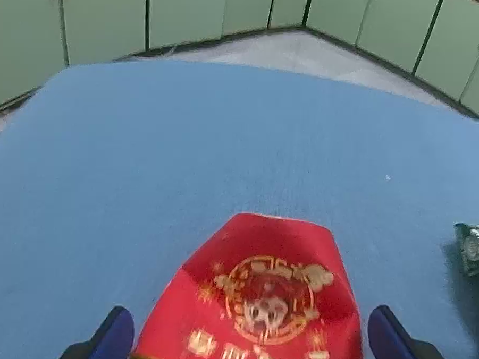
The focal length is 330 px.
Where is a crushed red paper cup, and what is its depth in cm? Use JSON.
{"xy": [256, 322], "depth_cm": 11.2}
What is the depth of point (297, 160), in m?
0.226
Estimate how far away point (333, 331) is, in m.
0.111
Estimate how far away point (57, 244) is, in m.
0.155
